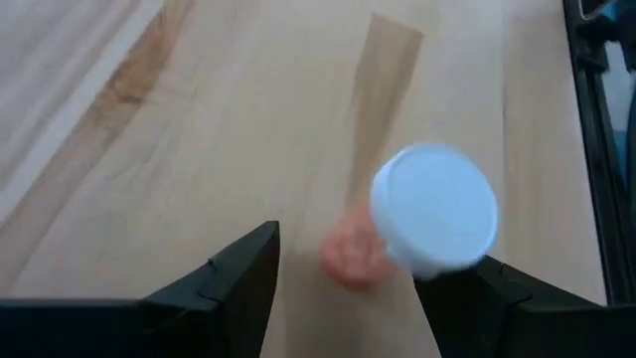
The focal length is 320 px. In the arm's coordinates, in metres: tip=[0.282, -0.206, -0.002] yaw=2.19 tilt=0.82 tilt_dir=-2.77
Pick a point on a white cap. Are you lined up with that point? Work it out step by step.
White cap: pixel (435, 244)
Where the gripper would land if it went straight down: (342, 243)
Offset right in the picture ~ 0.000 m
Offset up in the picture ~ -0.014 m
Picture right, in the arm's axes = (cos(yaw), sin(yaw)) = (cos(2.19), sin(2.19)) = (-0.580, 0.814)
Picture up, in the arm's axes = (-sin(yaw), cos(yaw)) = (-0.814, -0.580)
Move = offset right * picture right + offset up * picture up = 0.000 * (-0.580, 0.814) + (-0.014) * (-0.814, -0.580) = (0.011, 0.008) m
Target = tip + move = (0.282, -0.206) + (0.011, 0.008) = (0.293, -0.198) m
Distance to move = sqrt(0.011**2 + 0.008**2) = 0.014 m
Lined up (within 0.02 m)? 0.014 < 0.02, so yes
